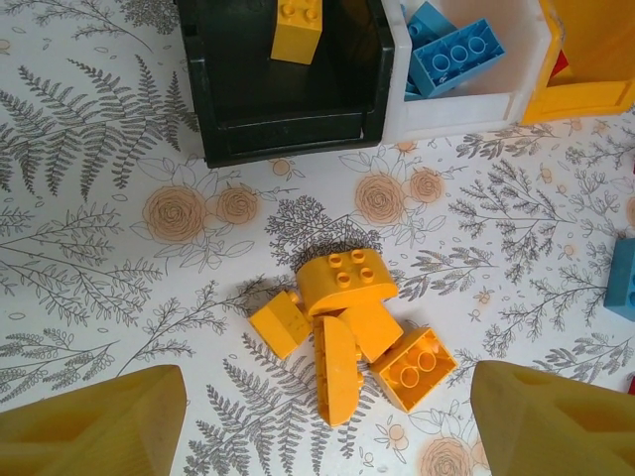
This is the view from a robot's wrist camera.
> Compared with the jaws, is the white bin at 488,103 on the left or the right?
right
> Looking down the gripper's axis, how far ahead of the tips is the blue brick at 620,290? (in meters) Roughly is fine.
0.20 m
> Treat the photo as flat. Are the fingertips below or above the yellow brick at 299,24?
below
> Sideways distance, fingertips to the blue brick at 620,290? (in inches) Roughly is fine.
right 10 in
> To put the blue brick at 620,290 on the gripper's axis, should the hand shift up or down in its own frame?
down
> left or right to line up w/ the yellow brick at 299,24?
left
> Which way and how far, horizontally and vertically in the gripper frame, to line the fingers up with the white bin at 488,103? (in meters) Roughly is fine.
right 0.12 m, up 0.04 m
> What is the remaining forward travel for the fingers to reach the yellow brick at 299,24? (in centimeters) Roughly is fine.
23 cm
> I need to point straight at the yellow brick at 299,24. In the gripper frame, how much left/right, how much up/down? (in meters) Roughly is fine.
left 0.02 m, up 0.09 m
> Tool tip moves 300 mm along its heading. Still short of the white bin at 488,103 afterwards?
no
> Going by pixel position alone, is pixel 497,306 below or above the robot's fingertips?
above
